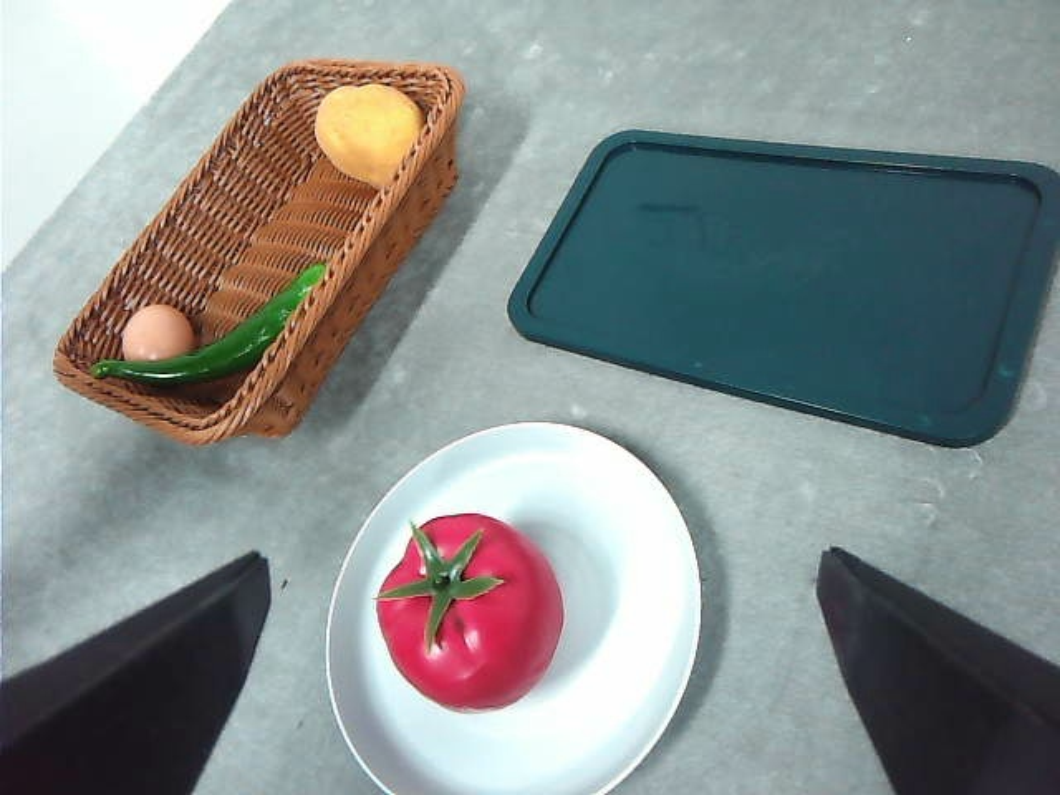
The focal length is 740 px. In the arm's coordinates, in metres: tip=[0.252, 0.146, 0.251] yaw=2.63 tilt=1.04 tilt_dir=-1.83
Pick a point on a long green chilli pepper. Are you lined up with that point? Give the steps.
Long green chilli pepper: at (224, 350)
Where the gripper would land, going straight down: (763, 782)
Error right in the image: about -0.274 m
Error up in the image: about 0.241 m
Image right, in the arm's axes = (cos(yaw), sin(yaw)) = (cos(2.63), sin(2.63)) = (-0.872, 0.490)
Image up, in the arm's axes = (-sin(yaw), cos(yaw)) = (-0.490, -0.872)
Move = error right * image right + error up * image up = -0.274 * (-0.872, 0.490) + 0.241 * (-0.490, -0.872) = (0.121, -0.344) m
Target = tip + move = (0.252, 0.146) + (0.121, -0.344) = (0.373, -0.198) m
Distance to move = sqrt(0.121^2 + (-0.344)^2) = 0.365 m
Lined up (within 0.02 m)? 0.365 >= 0.02, so no
